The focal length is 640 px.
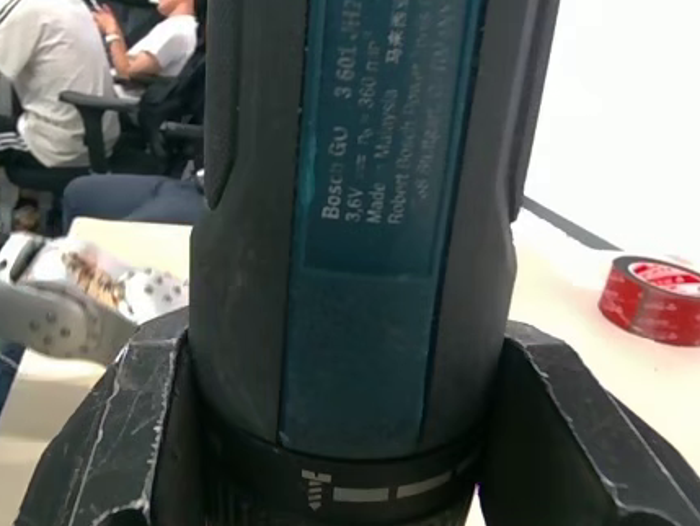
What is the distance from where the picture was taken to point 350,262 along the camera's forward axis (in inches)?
2.47

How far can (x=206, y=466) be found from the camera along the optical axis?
7.9cm

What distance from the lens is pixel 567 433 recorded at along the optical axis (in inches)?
2.57

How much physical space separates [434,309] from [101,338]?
27.9cm

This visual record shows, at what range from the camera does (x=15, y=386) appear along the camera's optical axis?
15.04 inches

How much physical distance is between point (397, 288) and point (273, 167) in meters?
0.017

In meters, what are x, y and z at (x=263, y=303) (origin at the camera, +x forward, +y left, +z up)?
(0.065, 0.009, -0.004)

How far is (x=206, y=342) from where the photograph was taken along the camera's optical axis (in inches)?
2.81

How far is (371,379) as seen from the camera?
0.219 ft

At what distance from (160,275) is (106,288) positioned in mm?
27

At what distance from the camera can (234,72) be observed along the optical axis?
0.062 m

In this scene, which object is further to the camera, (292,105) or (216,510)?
(216,510)

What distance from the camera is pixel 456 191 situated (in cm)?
6.2

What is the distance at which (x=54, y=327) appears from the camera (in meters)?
0.310

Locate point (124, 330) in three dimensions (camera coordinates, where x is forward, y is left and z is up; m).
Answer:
(0.306, 0.110, -0.033)

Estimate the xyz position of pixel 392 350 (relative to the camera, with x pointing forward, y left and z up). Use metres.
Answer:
(0.066, -0.004, -0.009)

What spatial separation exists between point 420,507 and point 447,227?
34mm
